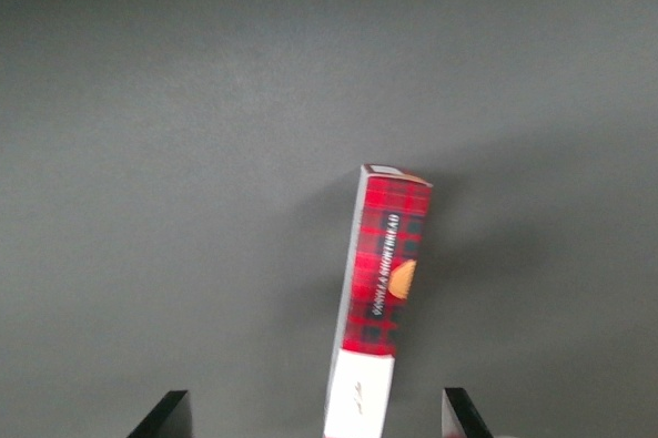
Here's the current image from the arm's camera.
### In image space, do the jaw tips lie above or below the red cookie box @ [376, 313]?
Below

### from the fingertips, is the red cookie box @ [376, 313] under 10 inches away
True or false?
True

